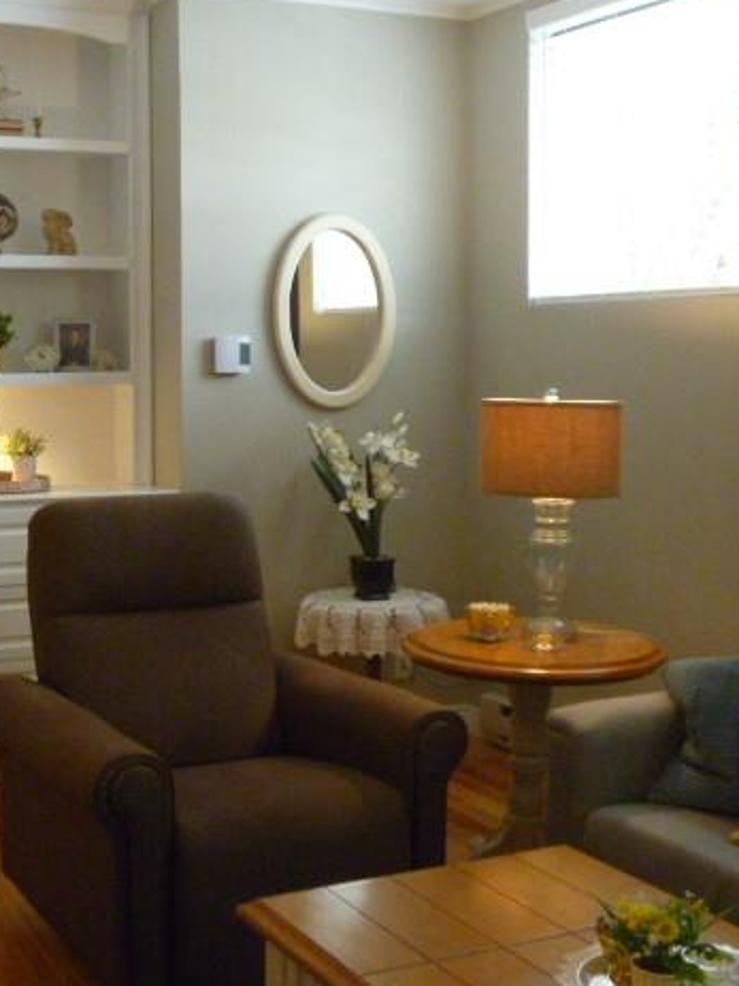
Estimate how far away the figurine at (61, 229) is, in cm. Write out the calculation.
Edges: (54, 208), (62, 255)
Real span ≈ 16.8 cm
Span in pixels = √((62 - 54)² + (255 - 208)²) = 48 px
Focal length ≈ 1380 px
Distance = focal length · real span / span in pixels = 1380 · 16.8 / 48 = 483.0 cm
